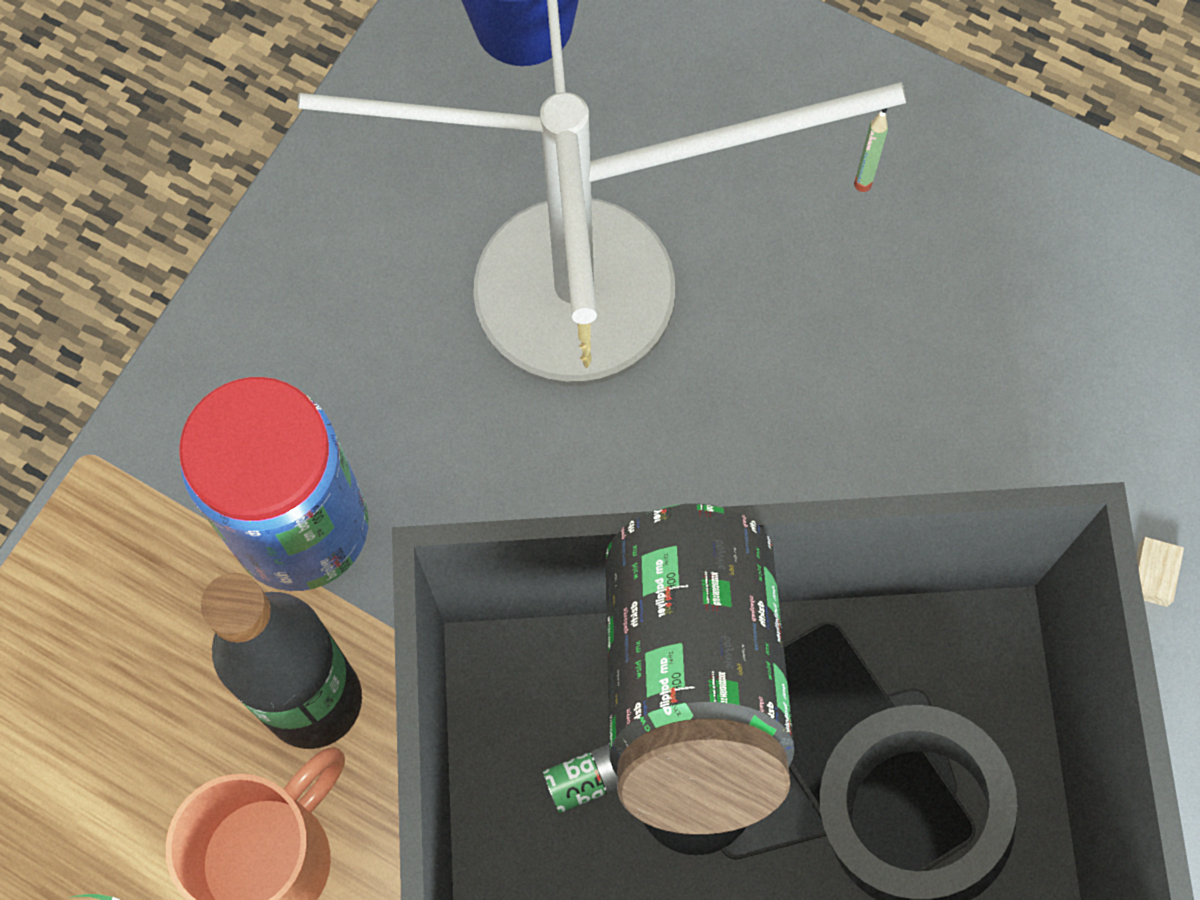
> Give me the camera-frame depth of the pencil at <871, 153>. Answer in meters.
Around 0.989 m
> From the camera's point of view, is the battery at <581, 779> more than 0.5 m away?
Yes
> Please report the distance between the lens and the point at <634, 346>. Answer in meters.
Around 1.114 m
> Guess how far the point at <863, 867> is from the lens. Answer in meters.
Around 0.944 m
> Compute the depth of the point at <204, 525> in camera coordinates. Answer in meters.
Around 1.093 m
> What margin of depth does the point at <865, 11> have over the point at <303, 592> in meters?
Around 0.926 m
